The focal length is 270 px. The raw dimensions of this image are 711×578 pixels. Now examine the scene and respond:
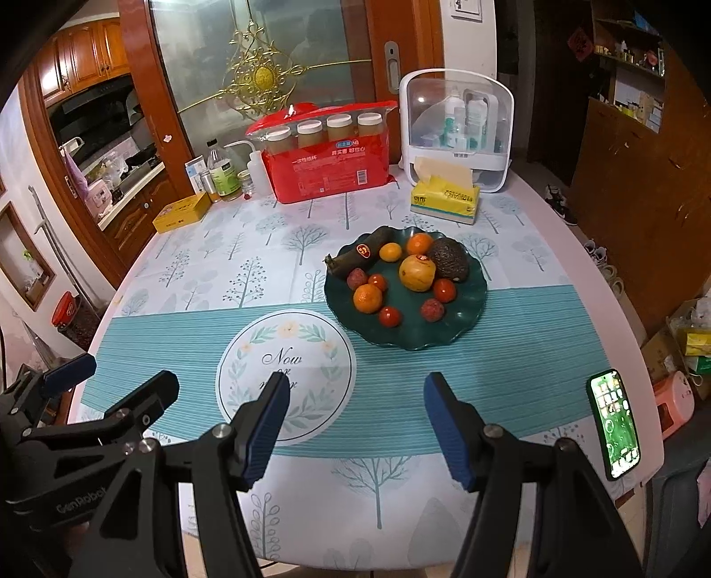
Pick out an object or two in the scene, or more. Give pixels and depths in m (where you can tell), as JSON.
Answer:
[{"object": "dark banana", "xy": [358, 259], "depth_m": 0.407}, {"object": "lit phone", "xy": [616, 423]}, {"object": "yellow pomegranate", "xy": [417, 272], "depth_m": 0.358}, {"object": "avocado", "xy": [449, 259], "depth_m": 0.368}]

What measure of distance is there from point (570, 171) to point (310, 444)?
307.9 centimetres

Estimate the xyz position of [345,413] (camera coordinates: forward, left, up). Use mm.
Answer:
(302, 13, -126)

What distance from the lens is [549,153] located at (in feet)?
7.00

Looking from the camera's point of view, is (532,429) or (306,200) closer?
(532,429)

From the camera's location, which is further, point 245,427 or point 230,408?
point 230,408

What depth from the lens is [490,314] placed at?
36.1 cm

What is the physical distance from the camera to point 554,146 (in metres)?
1.99

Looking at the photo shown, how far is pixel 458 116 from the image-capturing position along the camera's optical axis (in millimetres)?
464

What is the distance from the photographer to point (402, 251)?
1.465 ft

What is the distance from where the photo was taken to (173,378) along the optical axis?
0.396ft

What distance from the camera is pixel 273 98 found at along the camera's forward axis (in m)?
0.56

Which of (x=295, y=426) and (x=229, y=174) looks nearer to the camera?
(x=295, y=426)

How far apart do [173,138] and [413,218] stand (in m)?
0.78

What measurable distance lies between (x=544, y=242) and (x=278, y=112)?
0.63 metres

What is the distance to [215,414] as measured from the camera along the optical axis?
1.017ft

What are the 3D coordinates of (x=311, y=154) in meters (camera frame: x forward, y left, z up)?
(0.517, 0.098, 0.326)

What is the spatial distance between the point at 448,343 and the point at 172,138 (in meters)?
0.94
